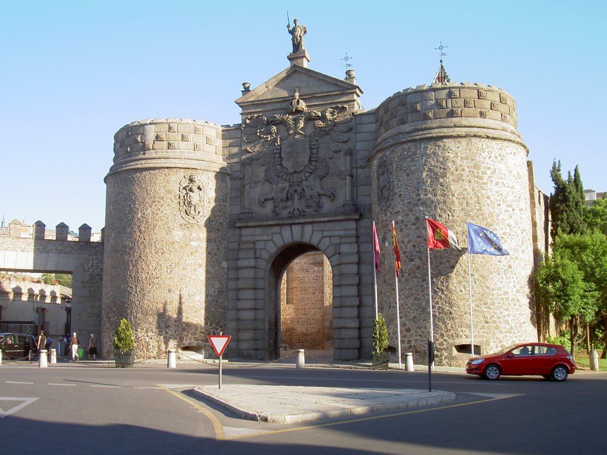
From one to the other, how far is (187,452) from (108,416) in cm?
370

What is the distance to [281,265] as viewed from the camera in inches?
1232

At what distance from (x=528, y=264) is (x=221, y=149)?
14701mm

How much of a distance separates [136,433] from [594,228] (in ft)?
102

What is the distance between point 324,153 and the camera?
29156 millimetres

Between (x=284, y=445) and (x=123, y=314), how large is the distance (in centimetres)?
2191

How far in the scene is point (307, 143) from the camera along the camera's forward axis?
2936 centimetres

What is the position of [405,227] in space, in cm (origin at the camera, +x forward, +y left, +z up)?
(2564, -395, 1)

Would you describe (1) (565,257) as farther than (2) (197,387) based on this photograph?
Yes

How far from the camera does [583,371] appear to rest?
2336 cm

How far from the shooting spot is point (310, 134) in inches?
1161

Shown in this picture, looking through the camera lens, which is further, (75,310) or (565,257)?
(75,310)

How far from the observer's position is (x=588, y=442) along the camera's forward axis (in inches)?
338

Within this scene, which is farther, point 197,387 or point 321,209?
point 321,209

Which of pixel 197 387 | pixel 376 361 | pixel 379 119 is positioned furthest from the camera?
pixel 379 119

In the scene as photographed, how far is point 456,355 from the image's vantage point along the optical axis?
24.0 metres

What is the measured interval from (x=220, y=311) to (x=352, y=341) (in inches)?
247

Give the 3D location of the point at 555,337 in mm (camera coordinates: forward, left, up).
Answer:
(28734, -10966, -4792)

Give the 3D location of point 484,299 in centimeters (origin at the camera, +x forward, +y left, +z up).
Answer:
(2416, -663, -264)

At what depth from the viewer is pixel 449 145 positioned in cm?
2528

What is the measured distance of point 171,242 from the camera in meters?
29.1

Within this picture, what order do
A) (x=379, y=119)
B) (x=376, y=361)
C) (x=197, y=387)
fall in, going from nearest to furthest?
(x=197, y=387), (x=376, y=361), (x=379, y=119)

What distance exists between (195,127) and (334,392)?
756 inches
